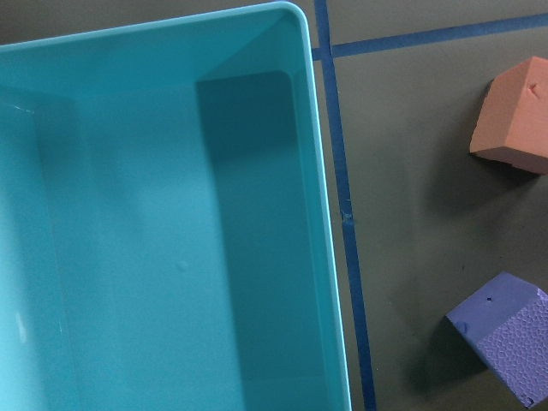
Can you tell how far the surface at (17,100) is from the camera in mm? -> Close to 312 mm.
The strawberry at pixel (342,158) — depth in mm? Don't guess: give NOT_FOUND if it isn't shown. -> NOT_FOUND
